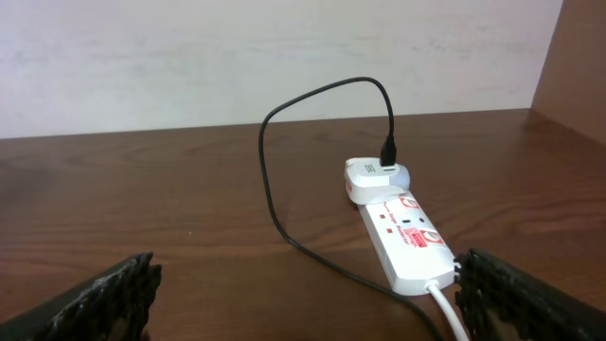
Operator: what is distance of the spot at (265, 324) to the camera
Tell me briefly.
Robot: I'd say 10 in.
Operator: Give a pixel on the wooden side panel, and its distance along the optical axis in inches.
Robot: (578, 65), 21 in
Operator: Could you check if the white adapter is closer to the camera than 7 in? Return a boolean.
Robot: false
